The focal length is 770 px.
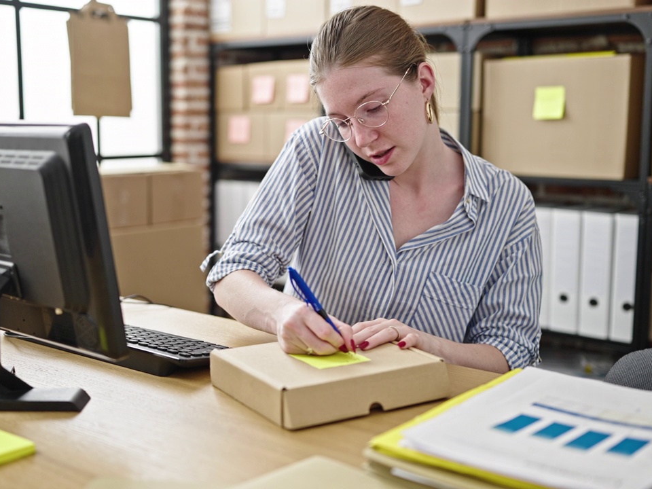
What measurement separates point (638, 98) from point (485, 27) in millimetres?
607

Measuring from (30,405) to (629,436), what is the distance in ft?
2.49

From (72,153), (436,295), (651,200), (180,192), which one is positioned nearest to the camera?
(72,153)

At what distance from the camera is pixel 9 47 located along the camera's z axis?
3094 millimetres

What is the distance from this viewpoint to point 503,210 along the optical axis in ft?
4.95

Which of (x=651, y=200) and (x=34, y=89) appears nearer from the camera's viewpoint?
(x=651, y=200)

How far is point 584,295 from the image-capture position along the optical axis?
2.75m

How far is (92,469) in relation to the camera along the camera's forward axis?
0.87 metres

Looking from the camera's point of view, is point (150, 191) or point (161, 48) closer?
point (150, 191)

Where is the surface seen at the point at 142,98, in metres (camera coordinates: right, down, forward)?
(-0.89, -0.71, 3.71)

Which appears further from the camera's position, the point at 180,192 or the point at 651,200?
the point at 180,192

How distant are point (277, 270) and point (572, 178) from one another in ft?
5.39

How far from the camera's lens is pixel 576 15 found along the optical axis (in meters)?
2.72

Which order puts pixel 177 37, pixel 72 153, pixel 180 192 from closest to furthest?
pixel 72 153
pixel 180 192
pixel 177 37

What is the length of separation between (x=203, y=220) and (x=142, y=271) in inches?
16.5

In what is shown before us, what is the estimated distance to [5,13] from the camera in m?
3.07

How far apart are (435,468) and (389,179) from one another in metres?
0.83

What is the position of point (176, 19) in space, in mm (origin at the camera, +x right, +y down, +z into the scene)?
(-714, -1074, 3659)

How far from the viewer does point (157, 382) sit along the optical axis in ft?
3.86

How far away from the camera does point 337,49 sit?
1.37 meters

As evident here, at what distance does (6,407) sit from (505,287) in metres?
0.90

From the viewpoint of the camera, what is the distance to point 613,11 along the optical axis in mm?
2626

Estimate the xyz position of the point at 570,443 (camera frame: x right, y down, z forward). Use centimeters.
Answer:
(25, 20, 80)
